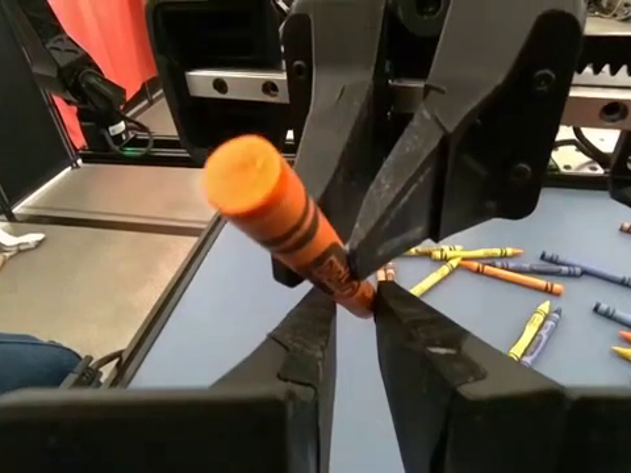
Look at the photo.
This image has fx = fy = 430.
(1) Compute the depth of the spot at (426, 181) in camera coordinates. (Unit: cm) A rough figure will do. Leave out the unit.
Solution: 9
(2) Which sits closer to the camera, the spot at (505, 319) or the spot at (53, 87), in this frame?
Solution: spot at (505, 319)
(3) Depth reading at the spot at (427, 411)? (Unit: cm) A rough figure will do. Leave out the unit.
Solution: 7
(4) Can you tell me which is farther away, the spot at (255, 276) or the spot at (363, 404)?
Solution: spot at (255, 276)
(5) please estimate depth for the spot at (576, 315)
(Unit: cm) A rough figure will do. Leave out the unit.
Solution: 37
